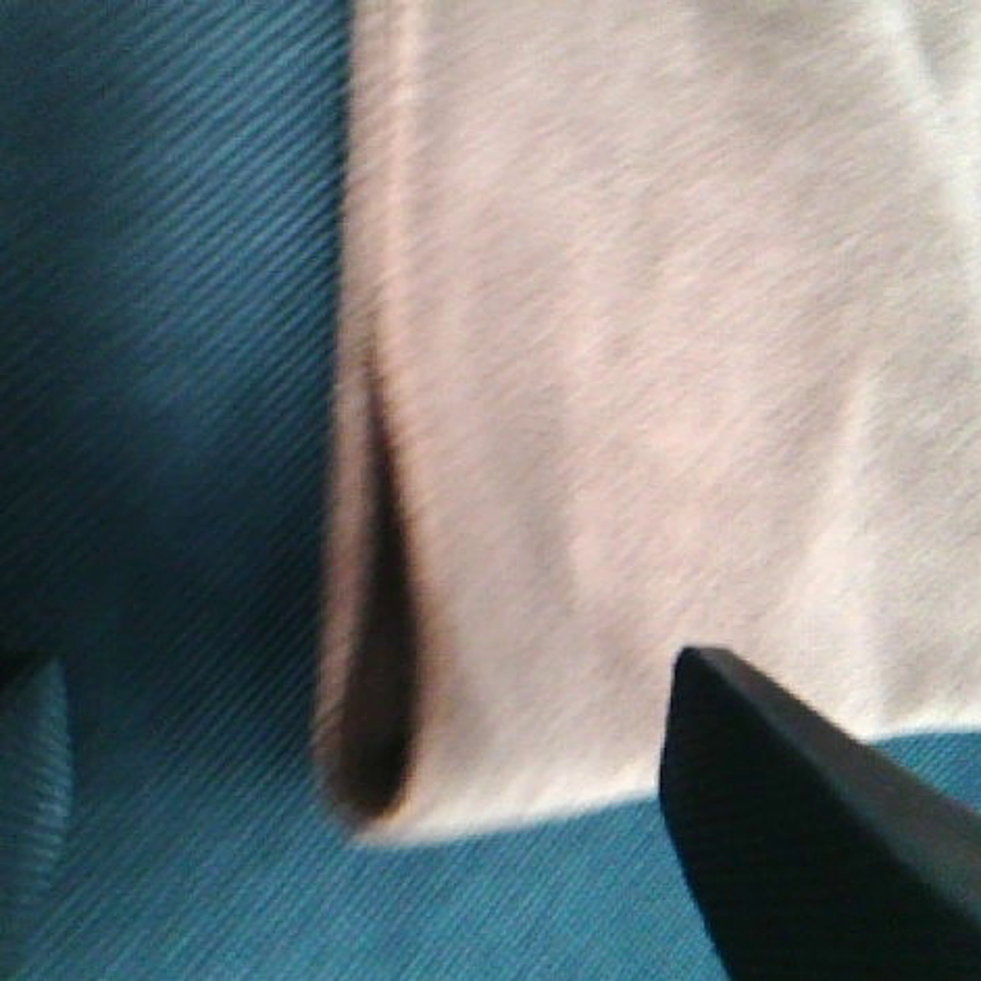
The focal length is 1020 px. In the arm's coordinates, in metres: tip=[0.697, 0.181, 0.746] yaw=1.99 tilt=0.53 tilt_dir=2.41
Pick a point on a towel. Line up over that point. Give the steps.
Towel: at (659, 378)
Going straight down, the gripper lands at: (313, 687)
Error right in the picture ≈ 0.059 m
Error up in the picture ≈ 0.038 m
Picture right, in the arm's axes = (cos(yaw), sin(yaw)) = (cos(1.99), sin(1.99)) = (-0.407, 0.913)
Picture up, in the arm's axes = (-sin(yaw), cos(yaw)) = (-0.913, -0.407)
Move = error right · picture right + error up · picture up = 0.059 · (-0.407, 0.913) + 0.038 · (-0.913, -0.407) = (-0.059, 0.038) m
New position = tip + move = (0.697, 0.181) + (-0.059, 0.038) = (0.638, 0.219) m
Length of the move = √((-0.059)² + 0.038²) = 0.070 m
Lined up already (within 0.02 m)? 0.070 ≥ 0.02, so no
